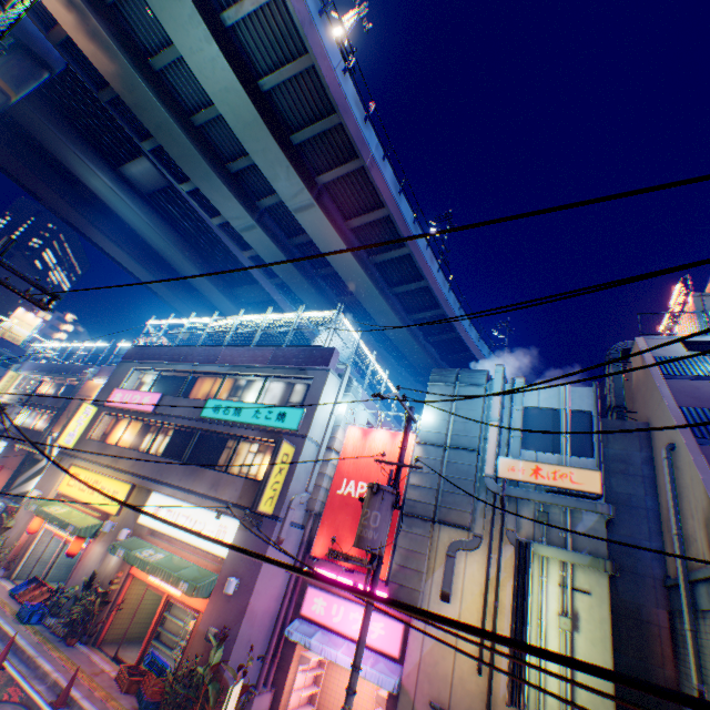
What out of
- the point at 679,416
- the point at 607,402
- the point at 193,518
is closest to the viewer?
the point at 679,416

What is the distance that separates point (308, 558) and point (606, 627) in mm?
9347

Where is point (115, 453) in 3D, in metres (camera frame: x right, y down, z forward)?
(-12.13, 4.98, 18.02)

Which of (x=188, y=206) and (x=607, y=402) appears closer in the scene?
(x=607, y=402)

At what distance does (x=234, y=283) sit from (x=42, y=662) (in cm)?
3164

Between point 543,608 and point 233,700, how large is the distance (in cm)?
855

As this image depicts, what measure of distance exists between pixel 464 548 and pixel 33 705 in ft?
40.7

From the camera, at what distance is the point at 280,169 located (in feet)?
67.8

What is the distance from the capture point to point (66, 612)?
1423cm

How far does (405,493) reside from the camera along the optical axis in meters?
12.6

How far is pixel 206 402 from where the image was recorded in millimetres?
17125

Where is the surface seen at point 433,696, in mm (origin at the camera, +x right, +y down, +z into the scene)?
(2121, 9249, 9625)

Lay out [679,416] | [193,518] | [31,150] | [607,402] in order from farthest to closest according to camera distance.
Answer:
[31,150], [607,402], [193,518], [679,416]

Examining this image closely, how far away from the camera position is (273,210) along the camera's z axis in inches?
1003

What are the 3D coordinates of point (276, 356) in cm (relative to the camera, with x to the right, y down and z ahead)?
(-373, 8, 1694)

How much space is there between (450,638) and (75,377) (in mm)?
33677

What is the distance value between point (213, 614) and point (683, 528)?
14.0 m

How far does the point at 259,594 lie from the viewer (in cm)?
1155

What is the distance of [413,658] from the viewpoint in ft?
33.6

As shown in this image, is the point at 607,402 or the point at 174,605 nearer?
the point at 174,605

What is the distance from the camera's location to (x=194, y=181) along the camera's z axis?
23.2 metres

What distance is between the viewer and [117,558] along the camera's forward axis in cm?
1467

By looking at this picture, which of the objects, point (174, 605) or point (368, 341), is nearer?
point (174, 605)
